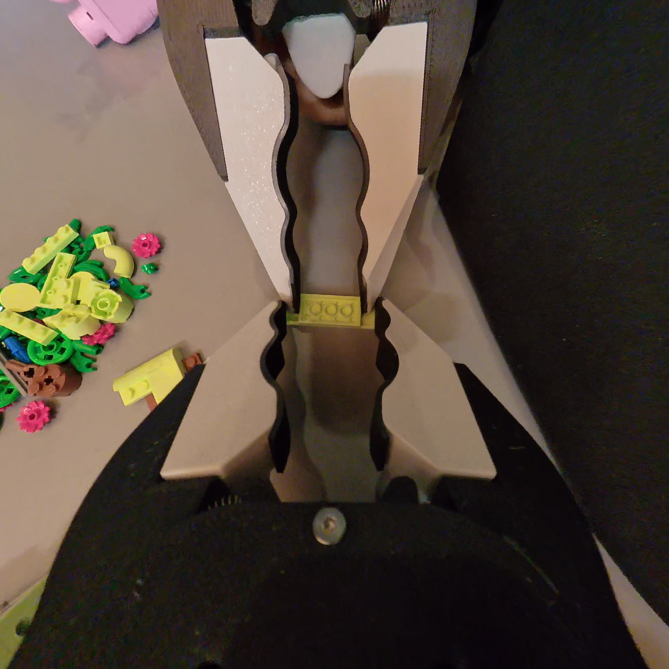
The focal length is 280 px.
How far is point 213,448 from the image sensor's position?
67 millimetres

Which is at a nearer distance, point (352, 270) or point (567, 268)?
point (567, 268)

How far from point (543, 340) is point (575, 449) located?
4.6 centimetres

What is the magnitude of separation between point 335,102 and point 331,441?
16.1cm

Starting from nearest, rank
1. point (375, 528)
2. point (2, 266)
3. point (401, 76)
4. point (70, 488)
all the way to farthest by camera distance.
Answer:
point (375, 528) < point (401, 76) < point (70, 488) < point (2, 266)

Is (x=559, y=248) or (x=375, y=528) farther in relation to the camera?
(x=559, y=248)

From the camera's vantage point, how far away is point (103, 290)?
0.477 feet

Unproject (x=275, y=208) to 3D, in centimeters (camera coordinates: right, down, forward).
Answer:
(-2.3, -5.0, 11.2)

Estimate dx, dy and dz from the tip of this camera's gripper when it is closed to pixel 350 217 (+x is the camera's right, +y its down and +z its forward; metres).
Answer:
(0.009, -0.054, 0.012)

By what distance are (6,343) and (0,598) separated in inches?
4.58

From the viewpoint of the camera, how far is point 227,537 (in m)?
0.048

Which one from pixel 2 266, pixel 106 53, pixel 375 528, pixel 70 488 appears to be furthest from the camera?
pixel 106 53

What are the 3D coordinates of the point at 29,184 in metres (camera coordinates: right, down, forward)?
(-0.186, -0.091, 0.171)

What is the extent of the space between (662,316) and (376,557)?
11.9 cm

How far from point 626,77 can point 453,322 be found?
10.3cm

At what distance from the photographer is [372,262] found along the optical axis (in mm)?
121

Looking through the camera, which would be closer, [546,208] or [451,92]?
[451,92]

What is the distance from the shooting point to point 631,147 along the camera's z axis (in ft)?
0.307

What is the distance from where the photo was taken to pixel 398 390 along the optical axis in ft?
0.275

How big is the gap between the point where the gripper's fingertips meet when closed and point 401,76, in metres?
0.095

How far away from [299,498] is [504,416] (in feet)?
0.336

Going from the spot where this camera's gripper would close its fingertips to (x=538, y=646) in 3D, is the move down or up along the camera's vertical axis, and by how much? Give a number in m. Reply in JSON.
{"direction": "down", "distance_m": 0.057}

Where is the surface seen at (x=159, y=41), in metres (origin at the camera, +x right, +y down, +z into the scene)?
(-0.121, -0.202, 0.193)

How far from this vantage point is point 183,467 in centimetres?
6.3

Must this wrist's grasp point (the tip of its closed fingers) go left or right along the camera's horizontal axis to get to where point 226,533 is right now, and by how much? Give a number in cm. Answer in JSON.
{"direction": "left", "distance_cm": 1.9}

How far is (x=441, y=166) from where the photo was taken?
156 mm

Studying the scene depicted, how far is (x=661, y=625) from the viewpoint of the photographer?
0.122m
